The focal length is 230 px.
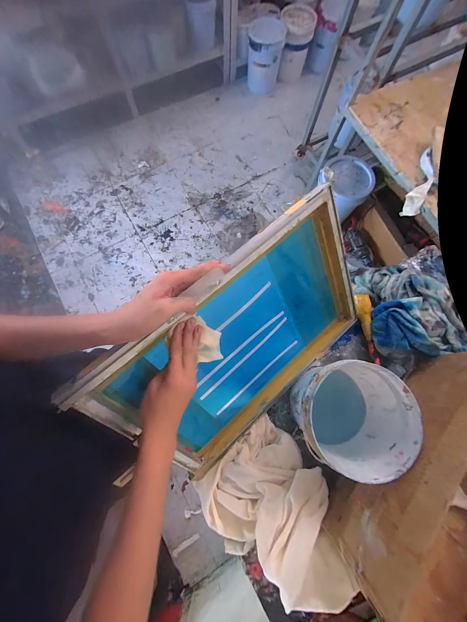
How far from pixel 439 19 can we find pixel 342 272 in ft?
6.833

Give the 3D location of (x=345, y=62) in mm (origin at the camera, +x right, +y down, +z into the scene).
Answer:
(947, -2098, 1906)

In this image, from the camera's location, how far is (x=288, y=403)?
61.2 centimetres

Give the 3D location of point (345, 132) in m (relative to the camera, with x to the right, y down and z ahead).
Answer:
(0.726, -1.157, 1.462)

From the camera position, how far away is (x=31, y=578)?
0.308 m

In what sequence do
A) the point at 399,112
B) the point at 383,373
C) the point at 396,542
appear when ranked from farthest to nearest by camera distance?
the point at 399,112 > the point at 383,373 > the point at 396,542

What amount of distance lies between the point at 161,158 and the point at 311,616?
97.89 inches

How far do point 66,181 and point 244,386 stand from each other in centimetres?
213.5

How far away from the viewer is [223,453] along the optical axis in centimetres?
55.3

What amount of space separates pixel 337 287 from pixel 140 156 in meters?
2.017

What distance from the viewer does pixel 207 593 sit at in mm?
1107

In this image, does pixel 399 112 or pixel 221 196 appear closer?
pixel 399 112

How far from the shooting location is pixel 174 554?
3.967 feet

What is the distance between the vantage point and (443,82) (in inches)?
41.02

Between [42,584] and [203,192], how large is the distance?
6.640 feet

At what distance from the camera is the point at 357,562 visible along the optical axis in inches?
14.92

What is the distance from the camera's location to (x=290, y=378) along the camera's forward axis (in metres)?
0.606

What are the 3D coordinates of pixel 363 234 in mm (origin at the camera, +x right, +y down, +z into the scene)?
(850, -501, 1477)

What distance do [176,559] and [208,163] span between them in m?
2.635

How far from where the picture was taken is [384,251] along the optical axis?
1.454 metres

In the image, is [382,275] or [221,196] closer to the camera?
[382,275]

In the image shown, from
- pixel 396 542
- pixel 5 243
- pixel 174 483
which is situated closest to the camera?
pixel 396 542

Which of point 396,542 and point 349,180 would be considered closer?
point 396,542
